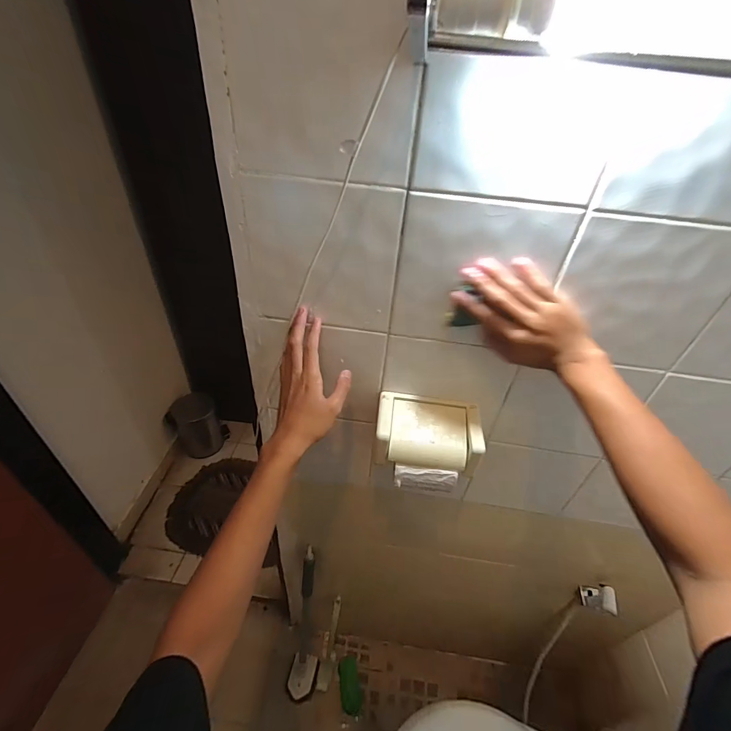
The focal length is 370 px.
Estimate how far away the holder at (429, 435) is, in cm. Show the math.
Endpoints: (374, 443), (485, 443)
Physical size ≈ 17.7 cm
Size in pixels = 485 − 374 = 111 px
Depth = focal length × physical size ÷ size in pixels = 370 × 17.7 ÷ 111 = 59.0 cm
